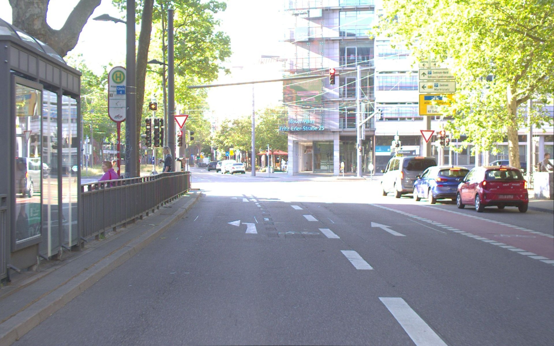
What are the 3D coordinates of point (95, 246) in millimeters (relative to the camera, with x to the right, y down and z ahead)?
(-2839, 1202, 15601)

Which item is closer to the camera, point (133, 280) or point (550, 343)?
point (550, 343)

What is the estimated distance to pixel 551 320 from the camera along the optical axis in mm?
9865

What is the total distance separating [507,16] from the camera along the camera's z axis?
132 feet

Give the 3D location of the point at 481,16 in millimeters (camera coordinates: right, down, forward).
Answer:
(8095, -5958, 38765)

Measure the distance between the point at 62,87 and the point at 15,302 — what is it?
12.7 feet

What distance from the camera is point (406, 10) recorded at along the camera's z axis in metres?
51.0

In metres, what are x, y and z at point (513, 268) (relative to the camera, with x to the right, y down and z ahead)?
(3.61, 1.49, 14.99)

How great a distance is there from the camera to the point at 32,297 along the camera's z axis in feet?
33.0

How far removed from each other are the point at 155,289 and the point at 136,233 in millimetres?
7120

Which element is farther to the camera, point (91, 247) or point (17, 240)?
point (91, 247)

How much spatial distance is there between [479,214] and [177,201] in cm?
941

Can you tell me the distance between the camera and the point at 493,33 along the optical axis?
4282 cm

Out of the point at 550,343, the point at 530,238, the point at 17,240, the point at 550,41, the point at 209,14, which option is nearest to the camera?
the point at 550,343

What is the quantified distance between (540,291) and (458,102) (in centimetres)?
4309

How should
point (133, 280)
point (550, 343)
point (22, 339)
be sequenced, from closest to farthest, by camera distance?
point (22, 339), point (550, 343), point (133, 280)

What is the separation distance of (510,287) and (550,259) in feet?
13.9

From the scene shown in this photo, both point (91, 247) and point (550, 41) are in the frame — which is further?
point (550, 41)

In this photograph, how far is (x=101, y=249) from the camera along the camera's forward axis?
50.0 feet

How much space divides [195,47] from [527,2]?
44.8 ft

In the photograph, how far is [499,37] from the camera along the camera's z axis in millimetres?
48327

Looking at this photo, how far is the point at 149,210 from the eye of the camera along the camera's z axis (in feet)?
74.1

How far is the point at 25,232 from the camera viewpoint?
10.7m
